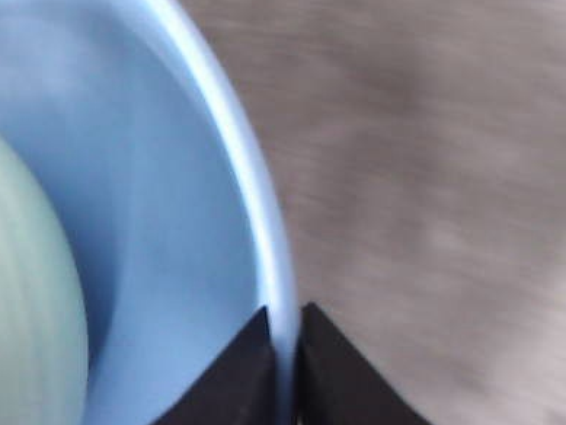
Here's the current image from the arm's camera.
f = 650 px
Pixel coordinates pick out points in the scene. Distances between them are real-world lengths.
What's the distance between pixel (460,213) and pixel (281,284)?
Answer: around 9.3 centimetres
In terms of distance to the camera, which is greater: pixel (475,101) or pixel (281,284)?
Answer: pixel (475,101)
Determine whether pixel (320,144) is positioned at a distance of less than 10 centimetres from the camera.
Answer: no
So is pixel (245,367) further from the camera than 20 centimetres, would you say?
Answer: no
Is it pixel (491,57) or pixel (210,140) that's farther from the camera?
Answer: pixel (491,57)
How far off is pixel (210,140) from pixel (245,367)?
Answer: around 5.2 centimetres
